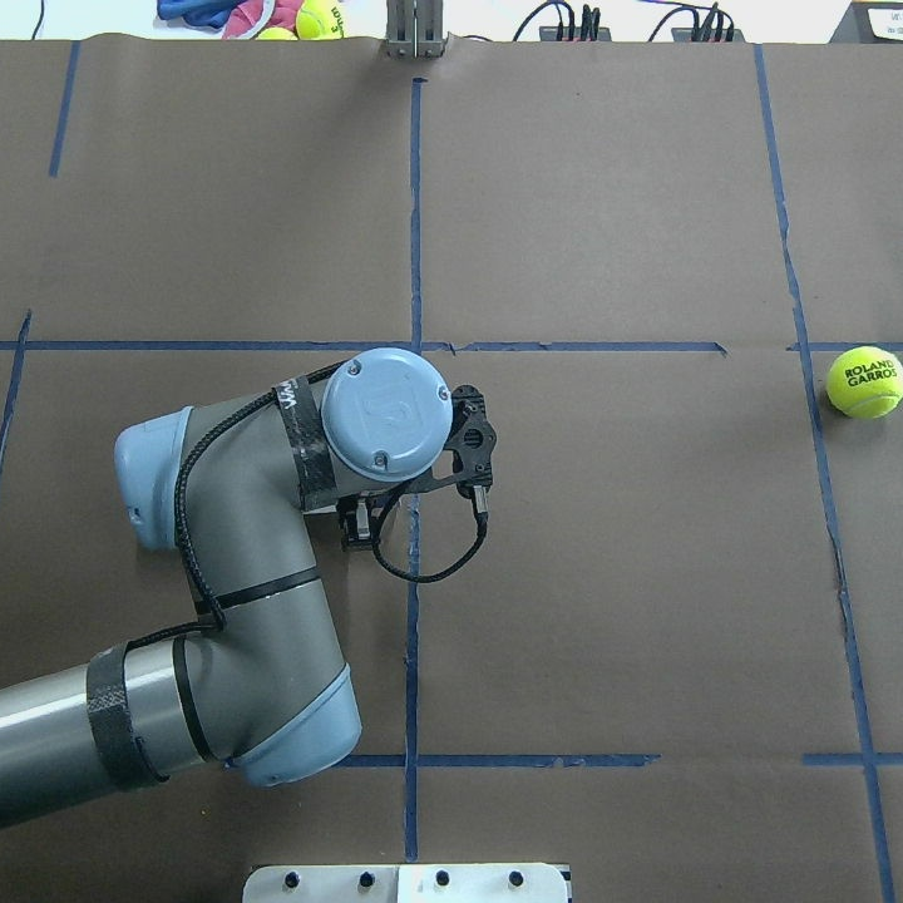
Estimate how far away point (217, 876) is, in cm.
72.2
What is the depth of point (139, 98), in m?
1.00
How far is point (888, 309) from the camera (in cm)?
91.3
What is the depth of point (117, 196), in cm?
95.6
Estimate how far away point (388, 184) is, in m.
0.97
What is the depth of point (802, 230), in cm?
94.4
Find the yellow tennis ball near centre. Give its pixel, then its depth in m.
(862, 381), 0.823 m
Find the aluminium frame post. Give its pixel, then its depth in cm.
(415, 28), 99.2 cm
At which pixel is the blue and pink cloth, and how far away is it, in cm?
(237, 16), 116.6 cm
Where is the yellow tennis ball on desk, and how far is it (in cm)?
(314, 19), 111.6 cm
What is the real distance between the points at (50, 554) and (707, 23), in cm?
100.3
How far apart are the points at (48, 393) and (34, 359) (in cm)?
4.3
